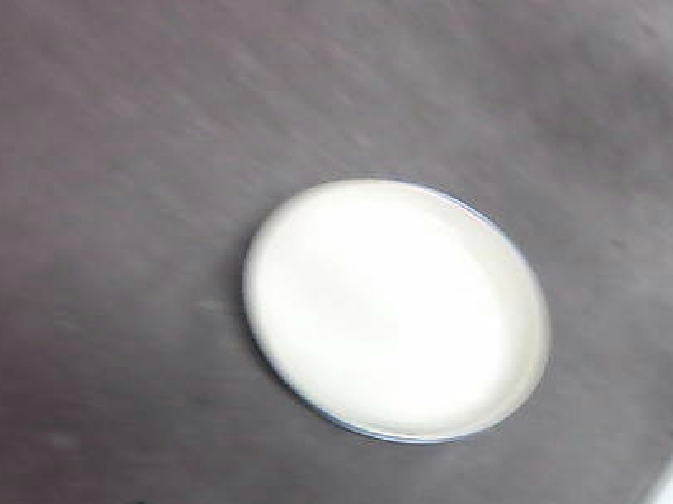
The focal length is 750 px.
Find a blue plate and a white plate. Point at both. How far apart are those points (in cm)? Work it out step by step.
Blue plate: pixel (395, 432), depth: about 48.0 cm
White plate: pixel (395, 310), depth: about 52.3 cm
Gap in the image plane: about 8.0 cm
Depth gap = 52.3 - 48.0 = 4.3 cm
Total distance = sqrt(gap in the image plane^2 + depth gap^2) = sqrt(8.0^2 + 4.3^2) = 9.1 cm
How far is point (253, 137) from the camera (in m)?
0.57
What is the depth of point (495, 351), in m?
0.52
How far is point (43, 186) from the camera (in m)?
0.51
